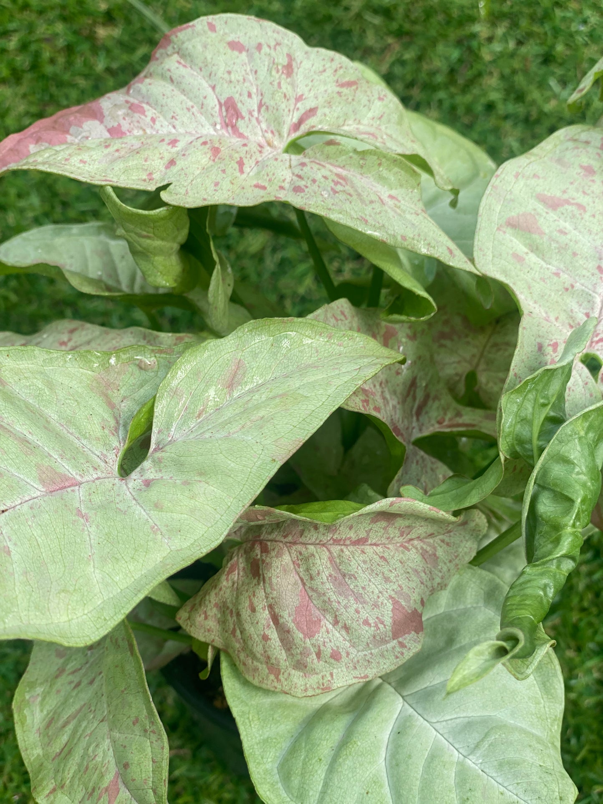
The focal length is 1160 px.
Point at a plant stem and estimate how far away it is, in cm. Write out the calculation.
Pixel: (316, 255)
Edge pixels: (296, 209), (334, 301)
Size in the image = √((334 - 296)² + (301 - 209)²) = 100 px
Physical size ≈ 3.9 cm
Depth = focal length × physical size / size in the image = 1160 × 3.9 / 100 = 45.2 cm
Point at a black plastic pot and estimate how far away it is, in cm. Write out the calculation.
Pixel: (208, 709)
Edge pixels: (179, 656), (245, 775)
Size in the image = √((245 - 179)² + (775 - 656)²) = 136 px
Physical size ≈ 6.1 cm
Depth = focal length × physical size / size in the image = 1160 × 6.1 / 136 = 52.0 cm
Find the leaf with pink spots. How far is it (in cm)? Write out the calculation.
Pixel: (329, 593)
Edge pixels: (198, 638), (483, 532)
Size in the image = √((483 - 198)² + (638 - 532)²) = 304 px
Physical size ≈ 10.0 cm
Depth = focal length × physical size / size in the image = 1160 × 10.0 / 304 = 38.2 cm
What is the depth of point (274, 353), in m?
0.362
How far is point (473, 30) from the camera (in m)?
0.669
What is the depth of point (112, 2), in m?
0.654
